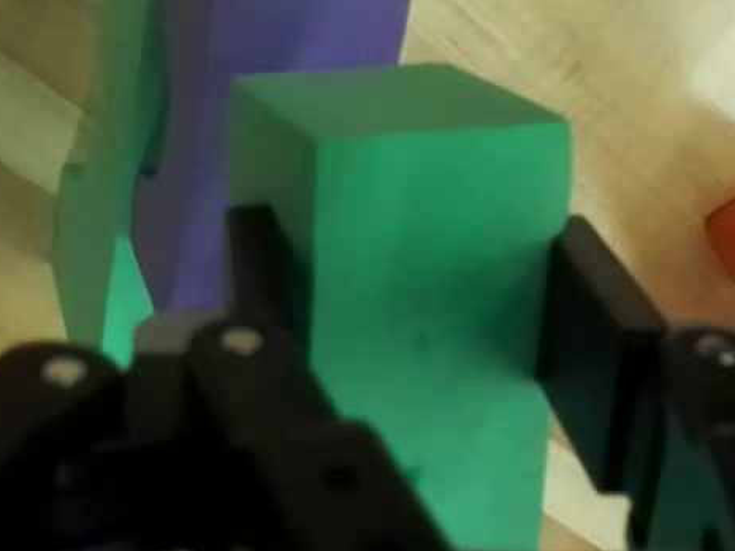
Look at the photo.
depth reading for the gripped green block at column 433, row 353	161 millimeters
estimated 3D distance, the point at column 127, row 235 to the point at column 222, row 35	71 millimeters
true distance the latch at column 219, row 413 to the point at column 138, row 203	no latch in this image
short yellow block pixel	no short yellow block in view
